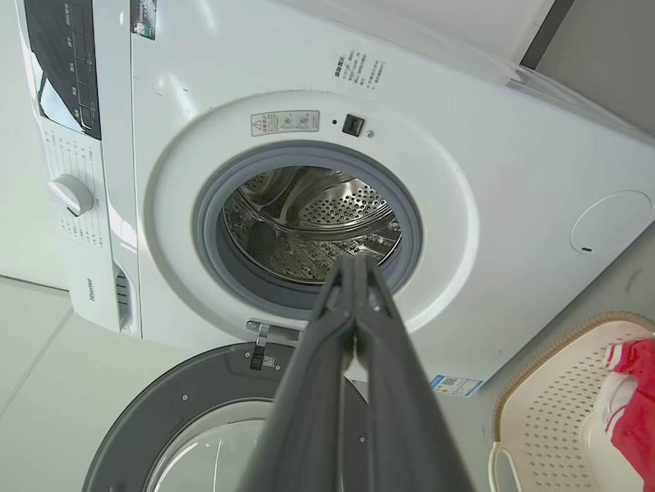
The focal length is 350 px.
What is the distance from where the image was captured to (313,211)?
94.7cm

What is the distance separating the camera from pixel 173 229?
531mm

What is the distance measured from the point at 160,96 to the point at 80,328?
118.9 centimetres

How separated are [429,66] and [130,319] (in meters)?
0.635

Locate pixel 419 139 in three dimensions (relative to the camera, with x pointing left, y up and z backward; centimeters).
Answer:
(-11.2, 12.9, -42.2)

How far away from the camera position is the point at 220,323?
0.657 metres

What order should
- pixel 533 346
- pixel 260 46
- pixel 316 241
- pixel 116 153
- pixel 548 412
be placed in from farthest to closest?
pixel 316 241
pixel 533 346
pixel 548 412
pixel 116 153
pixel 260 46

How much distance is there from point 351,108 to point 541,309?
476 mm

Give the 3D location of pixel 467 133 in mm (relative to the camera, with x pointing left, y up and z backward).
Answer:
(-161, 130, -397)

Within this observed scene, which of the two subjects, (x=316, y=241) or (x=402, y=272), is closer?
(x=402, y=272)

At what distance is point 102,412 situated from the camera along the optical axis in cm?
104.7

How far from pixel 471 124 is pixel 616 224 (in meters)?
0.285

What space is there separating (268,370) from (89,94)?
474mm

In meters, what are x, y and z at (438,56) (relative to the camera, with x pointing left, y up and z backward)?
(-0.114, 0.197, -0.356)

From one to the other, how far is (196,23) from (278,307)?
1.456 feet

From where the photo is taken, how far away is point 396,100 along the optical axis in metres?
0.378

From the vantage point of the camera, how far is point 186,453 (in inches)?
20.92

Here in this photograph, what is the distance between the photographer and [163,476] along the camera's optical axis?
1.708 feet

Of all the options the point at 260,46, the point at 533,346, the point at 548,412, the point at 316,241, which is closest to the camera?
the point at 260,46

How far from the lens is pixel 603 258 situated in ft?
1.685

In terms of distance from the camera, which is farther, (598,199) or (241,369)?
(241,369)

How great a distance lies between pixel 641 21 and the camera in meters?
0.585
